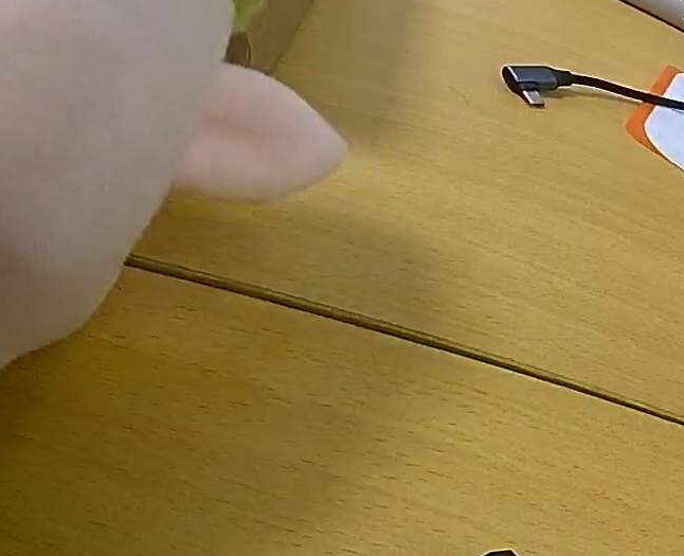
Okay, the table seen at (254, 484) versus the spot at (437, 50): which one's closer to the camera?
the table seen at (254, 484)
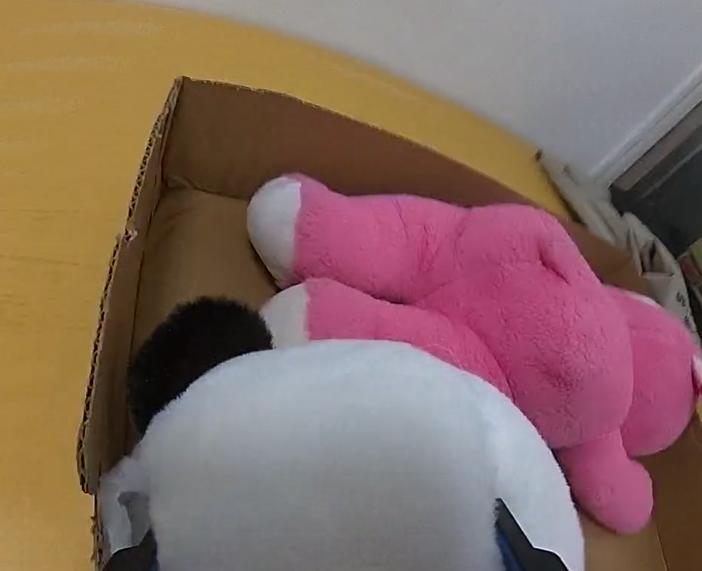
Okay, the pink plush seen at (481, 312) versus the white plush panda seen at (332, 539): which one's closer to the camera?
the white plush panda
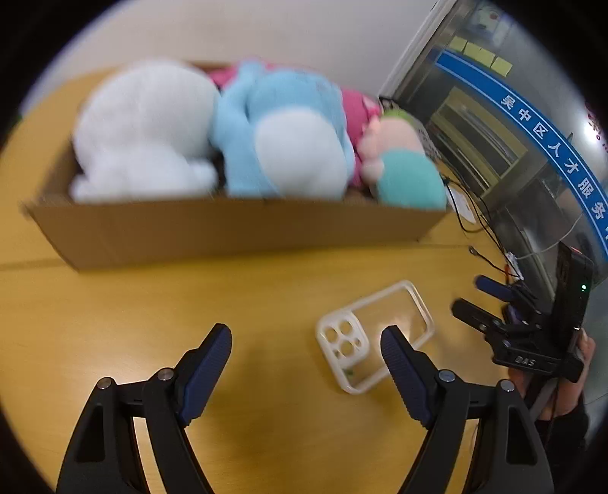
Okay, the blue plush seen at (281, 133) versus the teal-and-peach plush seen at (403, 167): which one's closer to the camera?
the blue plush
